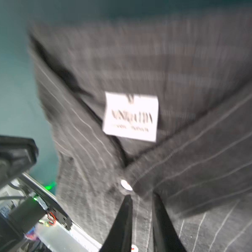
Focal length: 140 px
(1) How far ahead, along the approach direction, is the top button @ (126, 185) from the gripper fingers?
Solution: approximately 0.8 centimetres
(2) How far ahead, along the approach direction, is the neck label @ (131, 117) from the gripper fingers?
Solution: approximately 0.6 centimetres
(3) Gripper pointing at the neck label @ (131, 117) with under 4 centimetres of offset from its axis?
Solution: no
